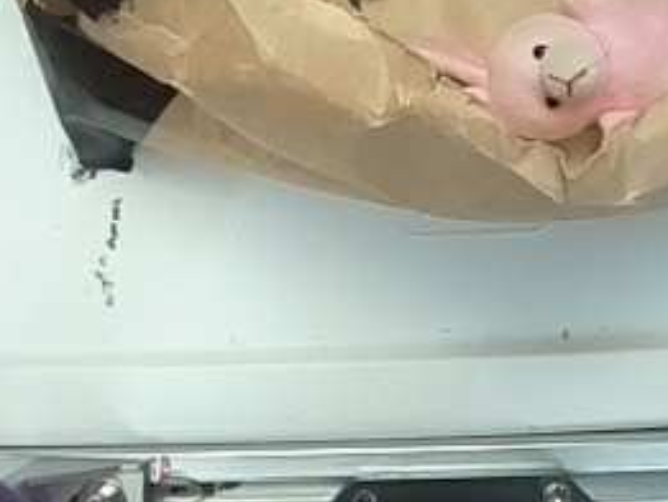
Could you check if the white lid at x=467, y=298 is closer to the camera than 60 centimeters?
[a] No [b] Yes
[b] Yes

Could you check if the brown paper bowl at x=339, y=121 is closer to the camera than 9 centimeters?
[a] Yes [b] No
[b] No

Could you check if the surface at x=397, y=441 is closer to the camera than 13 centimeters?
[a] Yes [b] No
[b] No

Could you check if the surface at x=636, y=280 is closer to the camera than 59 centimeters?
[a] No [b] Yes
[b] Yes

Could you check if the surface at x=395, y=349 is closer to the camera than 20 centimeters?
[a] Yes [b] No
[b] No

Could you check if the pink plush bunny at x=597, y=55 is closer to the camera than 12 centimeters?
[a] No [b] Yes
[a] No

